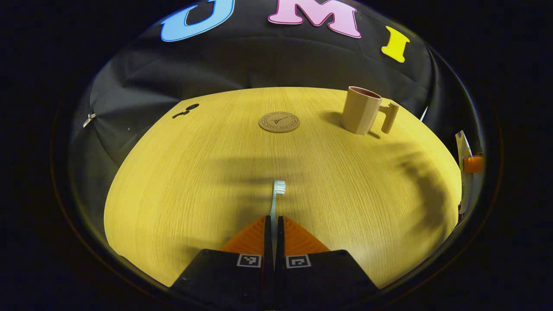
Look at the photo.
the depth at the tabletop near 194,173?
20.3 cm
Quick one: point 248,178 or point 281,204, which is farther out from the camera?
point 248,178
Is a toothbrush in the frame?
yep
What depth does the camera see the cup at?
22.9 cm
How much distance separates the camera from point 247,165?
21.6 cm
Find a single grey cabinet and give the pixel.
not in view
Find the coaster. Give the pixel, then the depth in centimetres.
279,122, 30.5 cm
